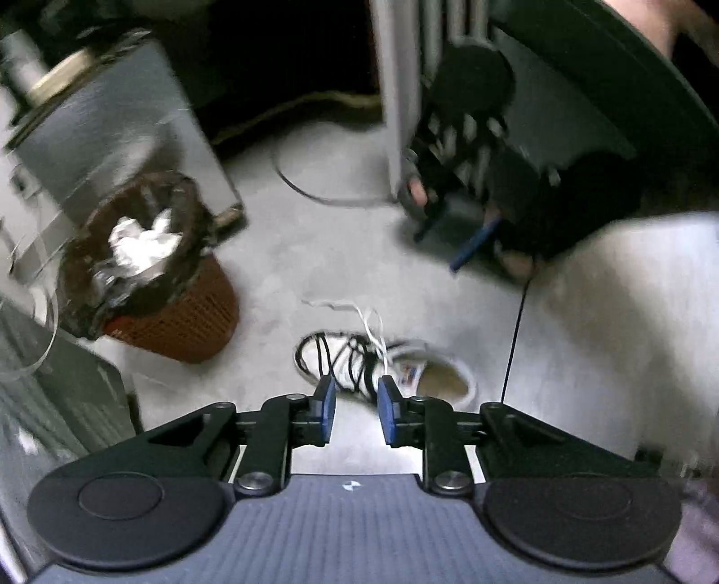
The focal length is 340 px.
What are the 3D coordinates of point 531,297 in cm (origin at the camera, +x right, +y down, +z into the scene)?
(31.9, -0.9, 54.8)

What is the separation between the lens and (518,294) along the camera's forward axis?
0.554 meters

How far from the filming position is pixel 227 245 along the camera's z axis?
0.689 metres

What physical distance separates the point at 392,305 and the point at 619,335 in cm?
44.8

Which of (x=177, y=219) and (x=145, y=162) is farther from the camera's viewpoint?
(x=145, y=162)

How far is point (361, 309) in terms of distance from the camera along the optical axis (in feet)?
1.910

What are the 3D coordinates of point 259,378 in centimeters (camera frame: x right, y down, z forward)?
(-16.4, 13.0, 55.2)

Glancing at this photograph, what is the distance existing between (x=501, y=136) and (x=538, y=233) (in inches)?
2.03

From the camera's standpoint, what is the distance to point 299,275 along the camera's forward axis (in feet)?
2.065

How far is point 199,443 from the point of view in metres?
0.070

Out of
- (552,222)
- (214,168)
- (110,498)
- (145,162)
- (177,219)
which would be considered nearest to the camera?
(110,498)

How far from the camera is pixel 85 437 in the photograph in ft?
1.080

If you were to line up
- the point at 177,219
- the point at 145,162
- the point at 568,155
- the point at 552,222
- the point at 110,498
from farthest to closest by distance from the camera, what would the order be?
the point at 145,162 > the point at 177,219 > the point at 552,222 > the point at 568,155 > the point at 110,498

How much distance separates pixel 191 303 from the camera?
1.472ft

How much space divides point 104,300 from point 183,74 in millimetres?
613

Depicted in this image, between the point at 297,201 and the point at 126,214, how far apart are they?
0.371 meters

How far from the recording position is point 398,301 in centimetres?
58.0

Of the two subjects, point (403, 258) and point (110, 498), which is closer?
point (110, 498)

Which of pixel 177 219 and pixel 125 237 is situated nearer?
pixel 177 219

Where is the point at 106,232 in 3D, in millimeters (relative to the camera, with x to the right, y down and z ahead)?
(-426, -121, 452)

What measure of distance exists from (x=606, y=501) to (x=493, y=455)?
0.116ft

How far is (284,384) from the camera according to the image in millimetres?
542

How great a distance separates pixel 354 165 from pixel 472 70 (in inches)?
26.54
